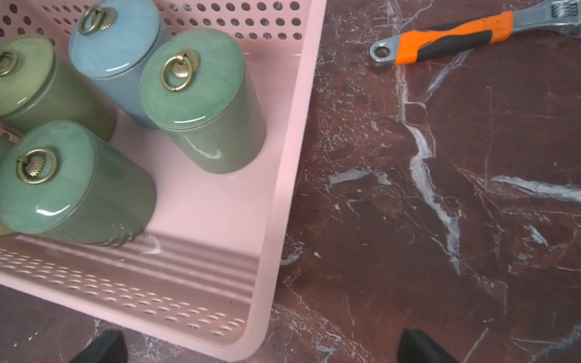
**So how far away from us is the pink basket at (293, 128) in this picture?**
179 mm

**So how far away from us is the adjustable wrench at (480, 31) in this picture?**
268 mm

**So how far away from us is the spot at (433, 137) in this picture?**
257 mm

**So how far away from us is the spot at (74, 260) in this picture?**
254 mm

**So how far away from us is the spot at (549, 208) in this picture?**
231 mm

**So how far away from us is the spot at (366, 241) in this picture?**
235 mm

